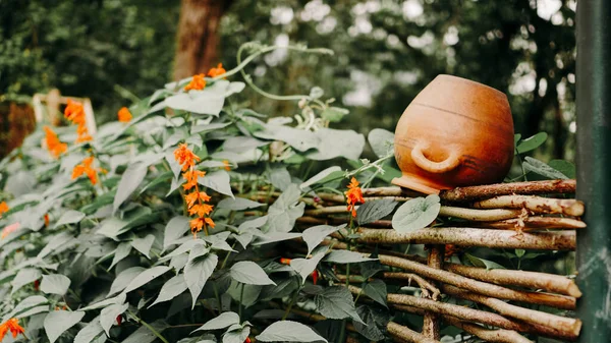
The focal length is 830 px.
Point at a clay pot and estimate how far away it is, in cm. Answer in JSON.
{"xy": [454, 136], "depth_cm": 122.7}
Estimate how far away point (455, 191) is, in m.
1.241
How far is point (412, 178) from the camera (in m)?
1.278
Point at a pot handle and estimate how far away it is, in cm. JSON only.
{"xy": [432, 164], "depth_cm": 122.7}
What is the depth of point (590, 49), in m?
1.069
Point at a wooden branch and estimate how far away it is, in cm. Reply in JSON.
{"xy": [493, 273], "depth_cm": 117.9}
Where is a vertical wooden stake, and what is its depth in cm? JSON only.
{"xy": [431, 317], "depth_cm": 124.4}
